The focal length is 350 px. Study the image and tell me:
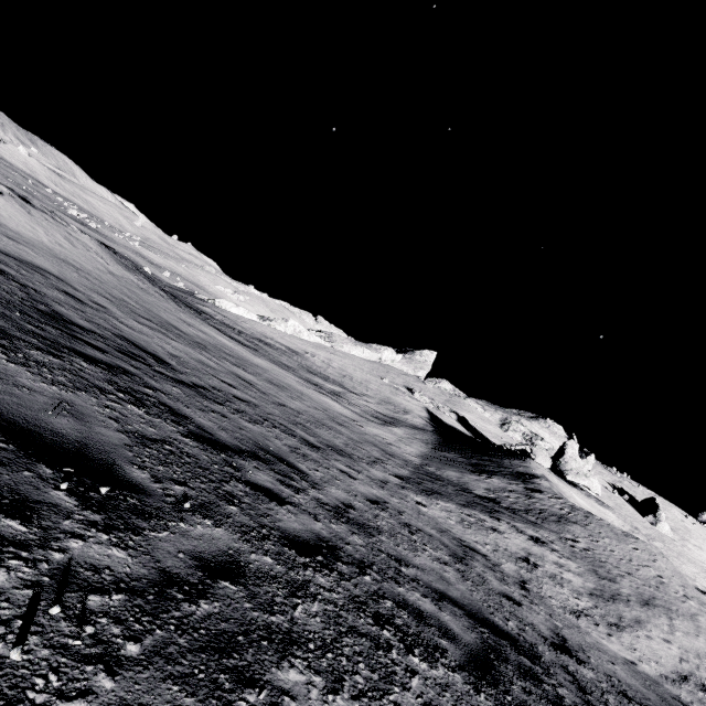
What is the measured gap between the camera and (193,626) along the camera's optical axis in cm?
199

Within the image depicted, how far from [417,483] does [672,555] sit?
39053 millimetres

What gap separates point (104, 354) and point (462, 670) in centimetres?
652

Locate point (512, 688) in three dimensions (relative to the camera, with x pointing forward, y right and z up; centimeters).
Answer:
(372, 168, -354)

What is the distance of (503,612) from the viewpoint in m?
6.09

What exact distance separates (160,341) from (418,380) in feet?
139

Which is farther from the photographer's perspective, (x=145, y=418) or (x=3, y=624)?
(x=145, y=418)

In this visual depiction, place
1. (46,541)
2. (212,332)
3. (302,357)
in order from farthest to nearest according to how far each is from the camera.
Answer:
(302,357) > (212,332) > (46,541)

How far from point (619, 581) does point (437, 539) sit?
8632 mm

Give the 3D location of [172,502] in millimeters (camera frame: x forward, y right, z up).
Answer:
(3027, -1547, -1282)

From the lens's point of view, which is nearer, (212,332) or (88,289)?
(88,289)

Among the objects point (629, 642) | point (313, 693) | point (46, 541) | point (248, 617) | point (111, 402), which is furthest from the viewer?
point (629, 642)

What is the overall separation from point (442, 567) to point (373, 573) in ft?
9.20

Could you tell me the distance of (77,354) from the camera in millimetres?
5004

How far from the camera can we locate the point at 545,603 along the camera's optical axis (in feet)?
27.3

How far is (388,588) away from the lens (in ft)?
13.6

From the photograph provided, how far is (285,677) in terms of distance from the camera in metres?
2.05

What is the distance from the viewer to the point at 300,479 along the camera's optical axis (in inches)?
242

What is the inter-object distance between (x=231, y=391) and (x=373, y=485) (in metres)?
4.42

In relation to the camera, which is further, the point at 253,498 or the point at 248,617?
the point at 253,498

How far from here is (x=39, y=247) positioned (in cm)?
1116

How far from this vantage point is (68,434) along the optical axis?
3.02 metres

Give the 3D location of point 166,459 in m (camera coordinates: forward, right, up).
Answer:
(3.71, -1.96, -1.12)
